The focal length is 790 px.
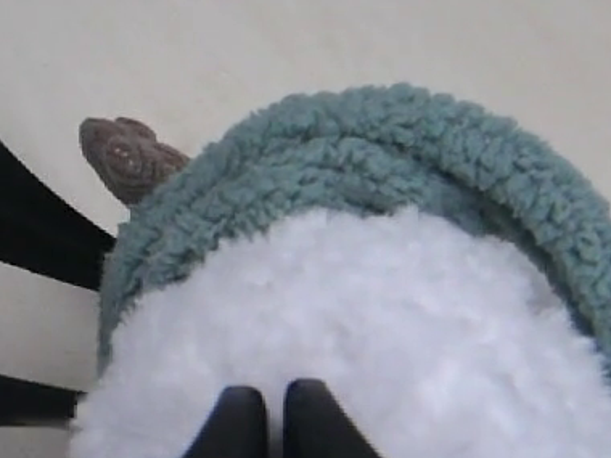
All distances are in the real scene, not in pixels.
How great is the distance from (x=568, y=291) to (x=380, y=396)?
5.4cm

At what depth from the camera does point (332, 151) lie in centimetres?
16.1

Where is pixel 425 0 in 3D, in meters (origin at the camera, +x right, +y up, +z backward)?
(0.056, 0.107, -0.384)

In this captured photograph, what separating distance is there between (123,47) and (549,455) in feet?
1.041

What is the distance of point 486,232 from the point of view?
167mm

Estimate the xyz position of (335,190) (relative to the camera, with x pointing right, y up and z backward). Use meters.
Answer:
(0.006, 0.008, -0.162)

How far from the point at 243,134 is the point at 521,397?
0.074 m

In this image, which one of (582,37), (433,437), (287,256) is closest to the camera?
(433,437)

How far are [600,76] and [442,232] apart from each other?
0.234 metres

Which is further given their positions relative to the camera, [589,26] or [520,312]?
[589,26]

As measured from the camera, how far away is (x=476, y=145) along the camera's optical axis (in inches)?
6.45

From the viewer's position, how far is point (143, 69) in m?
0.386

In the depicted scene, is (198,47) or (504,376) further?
(198,47)

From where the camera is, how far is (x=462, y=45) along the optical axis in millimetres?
370

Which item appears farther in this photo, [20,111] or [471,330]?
[20,111]

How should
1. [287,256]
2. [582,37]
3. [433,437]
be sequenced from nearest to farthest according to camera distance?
[433,437]
[287,256]
[582,37]

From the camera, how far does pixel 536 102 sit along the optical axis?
0.354 meters

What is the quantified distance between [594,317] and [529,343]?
23 mm

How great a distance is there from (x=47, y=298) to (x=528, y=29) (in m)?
0.245

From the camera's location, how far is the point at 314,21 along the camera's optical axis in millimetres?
386

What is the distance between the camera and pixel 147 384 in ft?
0.463

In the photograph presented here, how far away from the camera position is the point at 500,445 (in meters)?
0.130

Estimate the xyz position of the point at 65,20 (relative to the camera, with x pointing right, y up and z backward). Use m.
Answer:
(-0.124, 0.108, -0.406)
